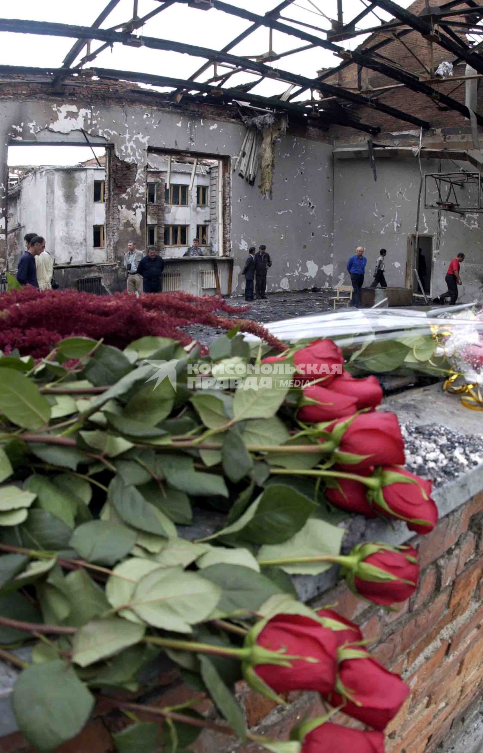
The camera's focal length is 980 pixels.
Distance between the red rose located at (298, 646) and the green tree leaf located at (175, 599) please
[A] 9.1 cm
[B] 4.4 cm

[A] 9.1 cm

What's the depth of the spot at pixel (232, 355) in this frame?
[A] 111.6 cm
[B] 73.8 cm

[B] 73.8 cm

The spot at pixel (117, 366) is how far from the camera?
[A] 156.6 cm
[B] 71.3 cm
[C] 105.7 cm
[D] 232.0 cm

[B] 71.3 cm

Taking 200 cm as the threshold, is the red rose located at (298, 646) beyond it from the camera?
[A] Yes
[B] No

[B] No

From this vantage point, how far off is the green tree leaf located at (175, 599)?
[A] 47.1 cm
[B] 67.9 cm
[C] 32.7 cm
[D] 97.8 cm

[B] 67.9 cm

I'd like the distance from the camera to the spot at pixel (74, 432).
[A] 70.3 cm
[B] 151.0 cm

[A] 70.3 cm

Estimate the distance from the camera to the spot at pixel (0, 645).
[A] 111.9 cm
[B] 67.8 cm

[B] 67.8 cm

